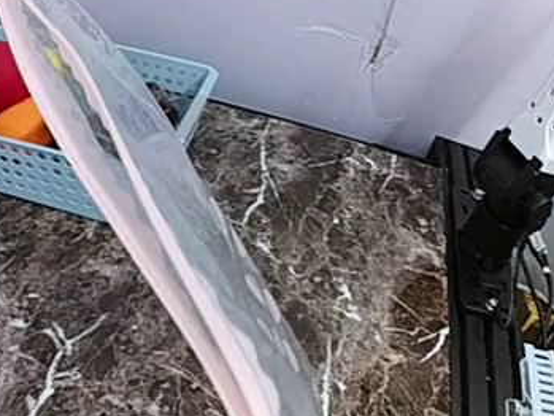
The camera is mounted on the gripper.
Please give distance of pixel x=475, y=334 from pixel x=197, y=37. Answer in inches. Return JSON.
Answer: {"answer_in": 20.6}
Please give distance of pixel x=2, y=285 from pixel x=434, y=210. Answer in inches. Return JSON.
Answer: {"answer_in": 18.9}
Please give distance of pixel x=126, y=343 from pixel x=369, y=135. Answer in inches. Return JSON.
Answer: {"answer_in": 19.5}
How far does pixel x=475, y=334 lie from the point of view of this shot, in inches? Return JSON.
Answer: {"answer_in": 20.0}
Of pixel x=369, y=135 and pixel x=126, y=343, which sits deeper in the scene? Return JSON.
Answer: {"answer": "pixel x=369, y=135"}
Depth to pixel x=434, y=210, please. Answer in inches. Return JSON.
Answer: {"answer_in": 25.1}
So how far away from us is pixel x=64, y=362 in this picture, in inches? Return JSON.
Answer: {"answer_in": 15.7}
